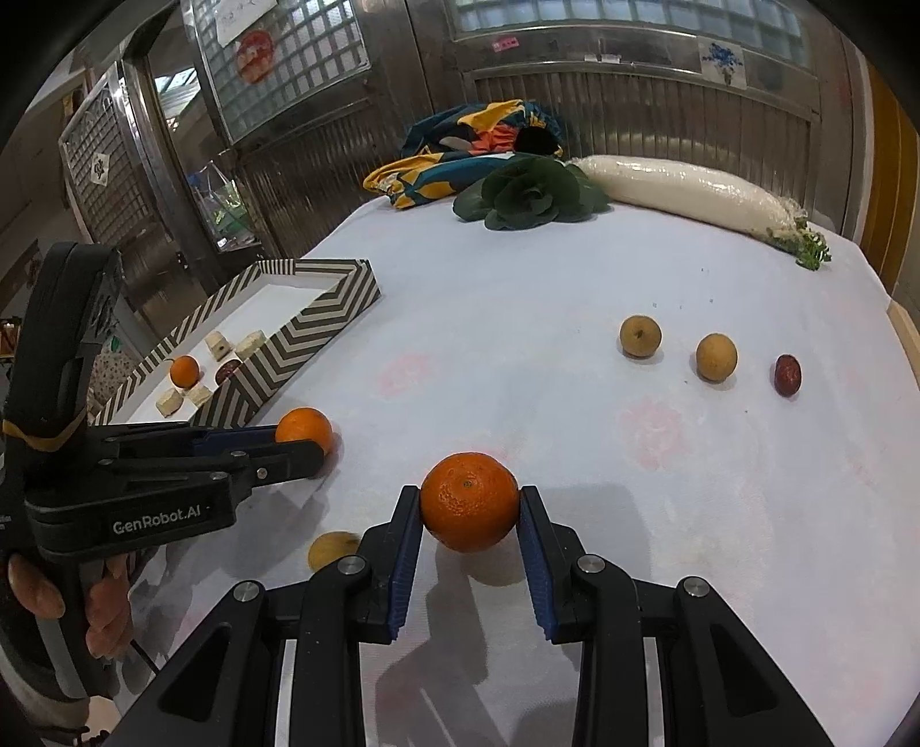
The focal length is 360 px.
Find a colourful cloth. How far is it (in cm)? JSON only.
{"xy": [436, 167], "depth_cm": 42.5}
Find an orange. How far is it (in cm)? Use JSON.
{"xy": [471, 499], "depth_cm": 10.6}
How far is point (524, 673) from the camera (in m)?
0.101
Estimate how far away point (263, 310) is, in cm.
33.8
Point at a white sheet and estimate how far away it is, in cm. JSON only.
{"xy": [487, 346], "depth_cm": 22.0}
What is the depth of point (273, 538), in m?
0.157
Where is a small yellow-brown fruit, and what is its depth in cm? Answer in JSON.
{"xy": [717, 354], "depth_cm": 15.4}
